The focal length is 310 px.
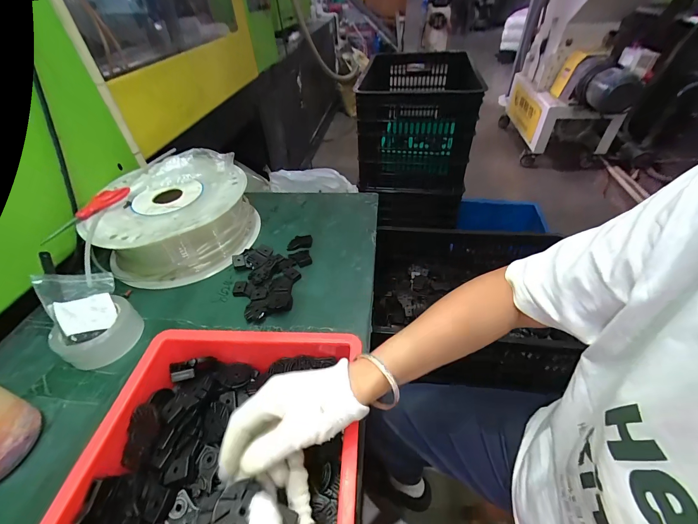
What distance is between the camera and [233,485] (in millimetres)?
256

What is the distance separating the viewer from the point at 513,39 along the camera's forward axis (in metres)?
2.103

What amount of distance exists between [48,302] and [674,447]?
69.9cm

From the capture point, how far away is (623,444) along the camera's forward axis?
0.728ft

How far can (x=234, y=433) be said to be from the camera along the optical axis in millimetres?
259

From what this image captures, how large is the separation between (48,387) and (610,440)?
657 millimetres

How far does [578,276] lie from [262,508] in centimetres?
32.9

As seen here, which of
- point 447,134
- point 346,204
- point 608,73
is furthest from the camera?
point 608,73

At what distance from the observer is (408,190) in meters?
0.992

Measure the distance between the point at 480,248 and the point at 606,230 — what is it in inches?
22.81

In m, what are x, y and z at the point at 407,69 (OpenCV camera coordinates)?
(0.202, -0.658, 1.060)

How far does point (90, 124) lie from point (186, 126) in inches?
38.19

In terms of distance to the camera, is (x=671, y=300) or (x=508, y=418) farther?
(x=508, y=418)

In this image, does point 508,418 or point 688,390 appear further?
point 508,418

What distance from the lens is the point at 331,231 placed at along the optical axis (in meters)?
0.666

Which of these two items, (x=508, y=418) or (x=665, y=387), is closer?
(x=665, y=387)

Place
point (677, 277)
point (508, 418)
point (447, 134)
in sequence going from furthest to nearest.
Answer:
1. point (447, 134)
2. point (508, 418)
3. point (677, 277)

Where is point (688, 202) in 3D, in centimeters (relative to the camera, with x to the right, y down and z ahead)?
(24.0, -4.2, 21.9)

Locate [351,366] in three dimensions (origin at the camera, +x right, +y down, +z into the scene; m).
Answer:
(0.002, 0.093, 0.278)

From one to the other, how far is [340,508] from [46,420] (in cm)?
42.0

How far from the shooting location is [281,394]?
27.0 cm

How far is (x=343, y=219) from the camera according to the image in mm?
693

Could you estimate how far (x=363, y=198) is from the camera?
744 millimetres
